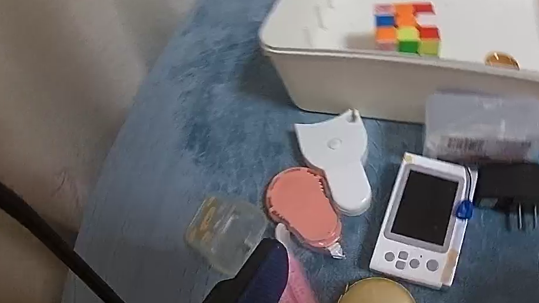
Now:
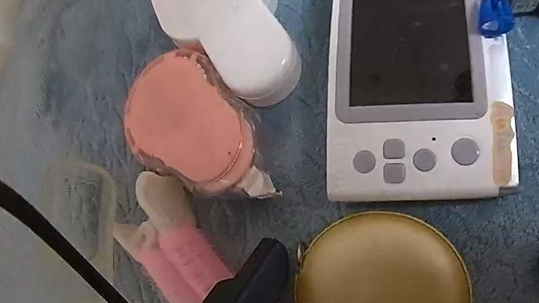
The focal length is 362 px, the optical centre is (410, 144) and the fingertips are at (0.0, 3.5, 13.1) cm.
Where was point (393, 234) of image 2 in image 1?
[391, 291]
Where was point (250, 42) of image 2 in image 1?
[350, 183]
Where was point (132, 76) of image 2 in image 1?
[269, 164]
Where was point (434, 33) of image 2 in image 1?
[436, 210]
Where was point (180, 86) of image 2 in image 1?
[307, 189]
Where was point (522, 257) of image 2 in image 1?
out of view
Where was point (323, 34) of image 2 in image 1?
[386, 190]
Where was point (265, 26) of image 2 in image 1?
[362, 182]
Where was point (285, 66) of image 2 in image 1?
[364, 201]
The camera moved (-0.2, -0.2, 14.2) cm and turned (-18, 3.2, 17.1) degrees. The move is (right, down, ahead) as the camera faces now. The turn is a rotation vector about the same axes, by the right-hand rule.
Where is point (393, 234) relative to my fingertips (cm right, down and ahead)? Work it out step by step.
Match in image 1: (391, 291)
Lens distortion: too large to triangulate
Depth by eye ~ 10.3 cm
Right of the camera = (x - centre x) * depth / focal length = (393 - 410) * 10.3 / 362 = -0.5 cm
Down from the camera = (y - centre y) * depth / focal length = (234 - 144) * 10.3 / 362 = 2.6 cm
From the fingertips = (right, down, depth) - fingertips = (-0.5, 2.6, 10.3) - (0.0, 3.5, 13.1) = (-0.5, -0.9, -2.8) cm
Would the fingertips close on that exact spot? maybe
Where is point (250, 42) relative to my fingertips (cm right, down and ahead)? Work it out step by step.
Match in image 1: (350, 183)
Lens distortion: too large to triangulate
Depth by eye ~ 11.5 cm
Right of the camera ~ -5.6 cm
Down from the camera ~ -3.6 cm
From the fingertips = (right, down, depth) - fingertips = (-5.6, -3.6, 11.5) - (0.0, 3.5, 13.1) = (-5.6, -7.1, -1.6) cm
Would the fingertips close on that exact spot? no
